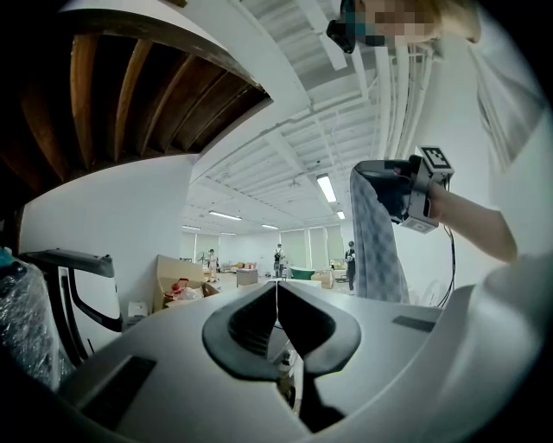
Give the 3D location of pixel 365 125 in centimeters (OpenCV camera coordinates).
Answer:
(114.6, -117.6, 122.8)

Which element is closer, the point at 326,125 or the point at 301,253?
the point at 326,125

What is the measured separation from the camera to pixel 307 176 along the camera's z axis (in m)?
2.068

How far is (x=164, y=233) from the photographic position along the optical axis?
1.209 m

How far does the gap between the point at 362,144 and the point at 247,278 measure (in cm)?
507.6

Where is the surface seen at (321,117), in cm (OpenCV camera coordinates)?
(53.6, -115.5, 120.3)

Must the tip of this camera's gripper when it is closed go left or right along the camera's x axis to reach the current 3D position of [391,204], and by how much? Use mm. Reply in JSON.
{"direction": "right", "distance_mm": 213}

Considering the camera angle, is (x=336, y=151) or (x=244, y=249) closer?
(x=336, y=151)

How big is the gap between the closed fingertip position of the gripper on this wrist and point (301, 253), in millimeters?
5662

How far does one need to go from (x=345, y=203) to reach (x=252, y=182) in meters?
3.010

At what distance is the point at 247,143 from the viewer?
4.335ft

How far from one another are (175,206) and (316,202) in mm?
3414

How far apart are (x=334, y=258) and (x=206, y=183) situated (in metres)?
5.314

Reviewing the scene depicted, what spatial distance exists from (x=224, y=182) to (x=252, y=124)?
1714mm

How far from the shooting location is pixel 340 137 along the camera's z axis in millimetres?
1468

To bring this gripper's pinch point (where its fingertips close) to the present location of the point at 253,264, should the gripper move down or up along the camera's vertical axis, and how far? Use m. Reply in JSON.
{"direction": "down", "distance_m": 1.940}

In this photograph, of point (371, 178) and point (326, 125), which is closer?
point (371, 178)

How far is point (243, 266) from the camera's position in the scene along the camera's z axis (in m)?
5.718

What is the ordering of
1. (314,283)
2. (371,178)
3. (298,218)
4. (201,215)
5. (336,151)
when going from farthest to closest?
1. (298,218)
2. (201,215)
3. (314,283)
4. (336,151)
5. (371,178)

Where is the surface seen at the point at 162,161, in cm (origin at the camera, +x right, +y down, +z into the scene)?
(-131.0, -68.4, 117.6)

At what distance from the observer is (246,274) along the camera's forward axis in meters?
4.688

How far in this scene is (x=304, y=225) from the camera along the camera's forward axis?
5403 millimetres

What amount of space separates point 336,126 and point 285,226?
4365mm

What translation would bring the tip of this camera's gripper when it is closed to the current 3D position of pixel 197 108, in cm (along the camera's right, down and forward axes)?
(-68.6, -103.8, 73.8)

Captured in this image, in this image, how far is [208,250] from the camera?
213.28 inches

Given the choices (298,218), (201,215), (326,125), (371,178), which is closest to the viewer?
(371,178)

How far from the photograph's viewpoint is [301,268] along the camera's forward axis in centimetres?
539.7
